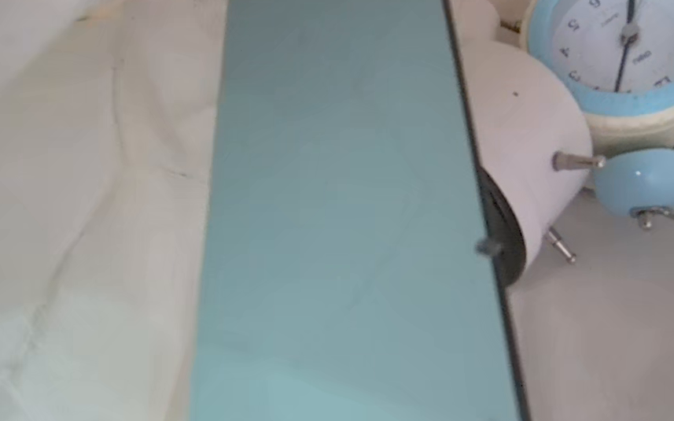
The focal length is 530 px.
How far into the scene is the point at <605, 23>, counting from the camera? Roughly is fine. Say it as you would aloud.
Twenty-one centimetres.
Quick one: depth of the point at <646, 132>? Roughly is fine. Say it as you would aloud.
Eighteen centimetres.
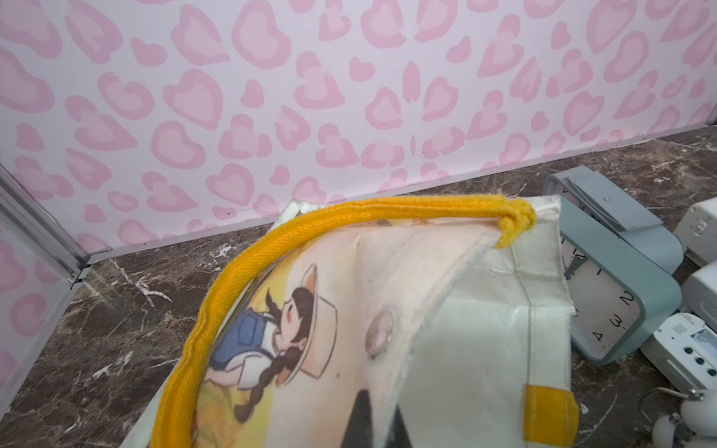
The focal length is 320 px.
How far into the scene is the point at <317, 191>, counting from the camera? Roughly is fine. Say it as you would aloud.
Fifty-six centimetres.
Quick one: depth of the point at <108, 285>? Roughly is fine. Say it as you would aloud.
Forty-nine centimetres.
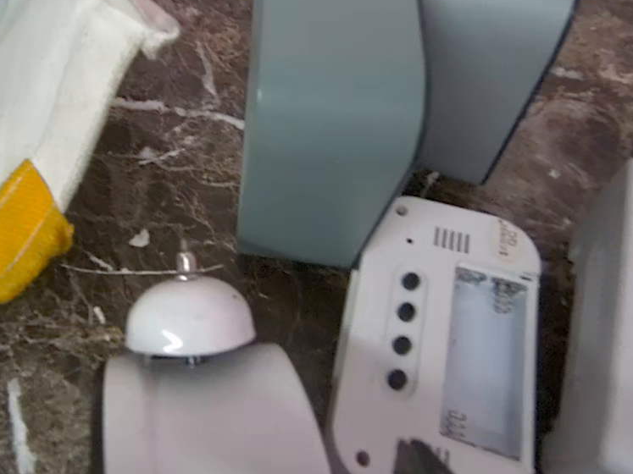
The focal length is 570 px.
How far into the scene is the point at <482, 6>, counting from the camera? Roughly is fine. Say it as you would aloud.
Seventeen centimetres.
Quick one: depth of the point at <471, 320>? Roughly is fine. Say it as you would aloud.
Twenty centimetres.
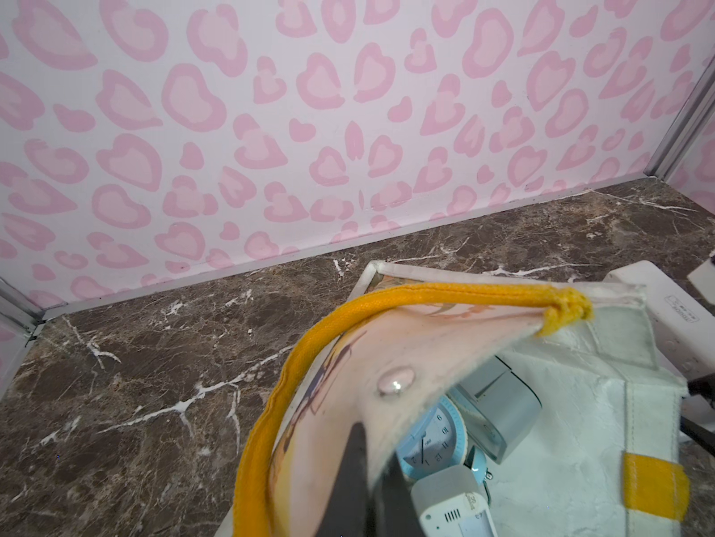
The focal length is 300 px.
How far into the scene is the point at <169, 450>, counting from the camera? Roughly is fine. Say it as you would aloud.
Thirty-five centimetres.
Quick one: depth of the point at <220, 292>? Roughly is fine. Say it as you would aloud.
Fifty centimetres.
